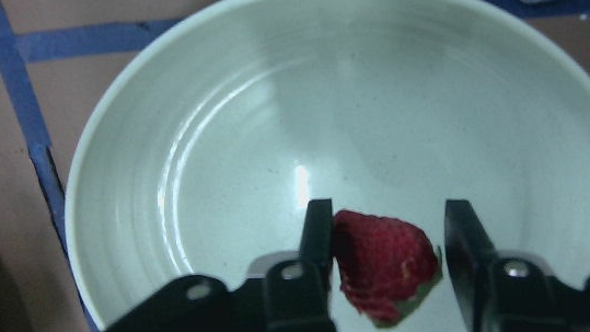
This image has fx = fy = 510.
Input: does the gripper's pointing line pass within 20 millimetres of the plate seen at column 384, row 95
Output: No
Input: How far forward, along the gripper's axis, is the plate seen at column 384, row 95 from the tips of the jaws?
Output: 2.2 centimetres
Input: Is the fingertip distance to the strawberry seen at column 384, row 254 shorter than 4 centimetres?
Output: Yes
